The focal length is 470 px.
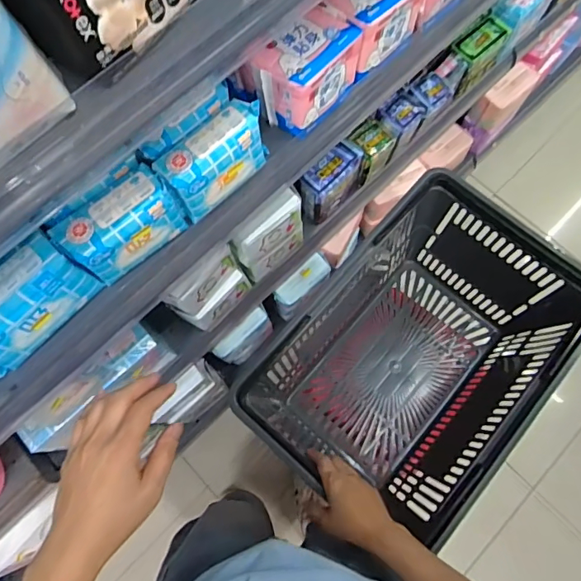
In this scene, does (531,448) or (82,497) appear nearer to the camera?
(82,497)

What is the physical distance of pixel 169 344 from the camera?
83.4 centimetres

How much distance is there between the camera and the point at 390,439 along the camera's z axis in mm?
812

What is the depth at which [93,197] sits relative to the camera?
0.46 meters

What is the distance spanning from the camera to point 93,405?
40.0 centimetres

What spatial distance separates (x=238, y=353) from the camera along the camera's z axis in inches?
40.73

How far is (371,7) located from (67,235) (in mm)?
392

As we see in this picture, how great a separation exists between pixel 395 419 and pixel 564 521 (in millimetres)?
680

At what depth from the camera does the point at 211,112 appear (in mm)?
482

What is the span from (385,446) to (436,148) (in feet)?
2.52

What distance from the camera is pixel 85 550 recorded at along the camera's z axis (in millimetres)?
333

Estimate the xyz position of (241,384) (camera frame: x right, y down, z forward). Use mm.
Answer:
(-65, 125, 625)

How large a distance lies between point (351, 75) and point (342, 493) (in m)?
0.49

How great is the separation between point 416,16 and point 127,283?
0.46 meters

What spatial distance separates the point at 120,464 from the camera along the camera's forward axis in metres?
0.36

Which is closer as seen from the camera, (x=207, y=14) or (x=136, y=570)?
(x=207, y=14)

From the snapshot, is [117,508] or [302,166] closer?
[117,508]

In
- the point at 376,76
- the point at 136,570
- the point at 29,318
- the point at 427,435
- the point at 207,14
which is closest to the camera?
the point at 207,14

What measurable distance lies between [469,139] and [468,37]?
1.240 feet

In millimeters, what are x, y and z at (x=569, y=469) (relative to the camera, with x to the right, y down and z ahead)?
(686, 439, 1144)

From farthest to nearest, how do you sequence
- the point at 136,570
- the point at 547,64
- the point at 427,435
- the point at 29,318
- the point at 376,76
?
1. the point at 547,64
2. the point at 136,570
3. the point at 427,435
4. the point at 376,76
5. the point at 29,318

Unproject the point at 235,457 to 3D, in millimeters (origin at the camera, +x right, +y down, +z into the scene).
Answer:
(-140, 429, 1217)

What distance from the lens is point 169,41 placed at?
318mm
